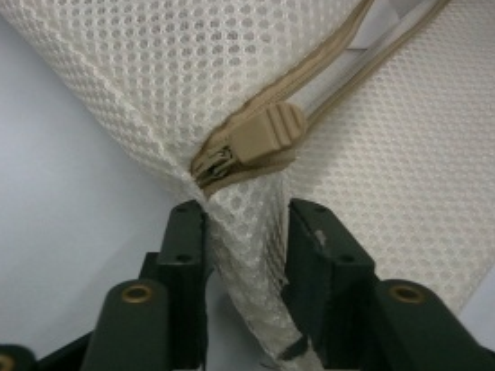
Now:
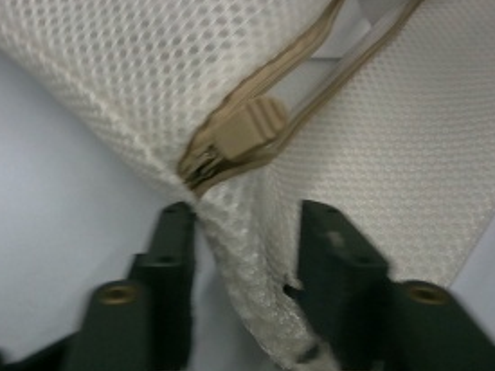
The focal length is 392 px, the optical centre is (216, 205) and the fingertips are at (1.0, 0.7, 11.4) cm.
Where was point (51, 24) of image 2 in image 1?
[72, 4]
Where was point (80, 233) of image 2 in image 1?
[90, 224]
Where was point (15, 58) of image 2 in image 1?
[26, 35]
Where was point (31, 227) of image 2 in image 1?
[41, 217]
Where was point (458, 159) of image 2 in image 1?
[487, 161]
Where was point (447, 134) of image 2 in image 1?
[476, 133]
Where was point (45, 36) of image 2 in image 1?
[65, 16]
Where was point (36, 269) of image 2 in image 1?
[47, 260]
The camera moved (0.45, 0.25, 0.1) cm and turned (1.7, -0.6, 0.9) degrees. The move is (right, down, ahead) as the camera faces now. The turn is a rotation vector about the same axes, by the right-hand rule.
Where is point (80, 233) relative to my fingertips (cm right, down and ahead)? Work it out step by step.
Match in image 1: (90, 224)
Lens distortion: small
With the camera's turn undone = (90, 224) rotated by (-1.7, 0.6, -0.9) degrees = (95, 238)
Disparity in x = 95 − 80 = 15 px
Pixels from centre = 95 − 216 = -121 px
Depth = (focal length × move right − pixels from centre × move ahead) / disparity = (392 × 0.45 − (-121) × 0.1) / 15 = (176.4 − (-12.1)) / 15 = 188.5 / 15 = 12.6 cm
Right of the camera = (x − centre x) × depth / focal length = (80 − 216) × 12.6 / 392 = -4.4 cm
Down from the camera = (y − centre y) × depth / focal length = (233 − 205) × 12.6 / 392 = 0.9 cm
From the fingertips = (right, down, depth) − fingertips = (-4.4, 0.9, 12.6) − (1.0, 0.7, 11.4) = (-5.4, 0.2, 1.2) cm
If I closed now, would that point be between the fingertips? no
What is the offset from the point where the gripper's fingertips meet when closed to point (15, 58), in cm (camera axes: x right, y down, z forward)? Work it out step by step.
Match in image 1: (26, 35)
Lens distortion: small
With the camera's turn undone = (26, 35) rotated by (-1.7, 0.6, -0.9) degrees = (31, 52)
Disparity in x = 31 − 15 = 16 px
Pixels from centre = 31 − 216 = -185 px
Depth = (focal length × move right − pixels from centre × move ahead) / disparity = (392 × 0.45 − (-185) × 0.1) / 16 = (176.4 − (-18.5)) / 16 = 194.9 / 16 = 12.2 cm
Right of the camera = (x − centre x) × depth / focal length = (15 − 216) × 12.2 / 392 = -6.3 cm
Down from the camera = (y − centre y) × depth / focal length = (58 − 205) × 12.2 / 392 = -4.6 cm
From the fingertips = (right, down, depth) − fingertips = (-6.3, -4.6, 12.2) − (1.0, 0.7, 11.4) = (-7.3, -5.3, 0.8) cm
If I closed now, would that point be between the fingertips? no
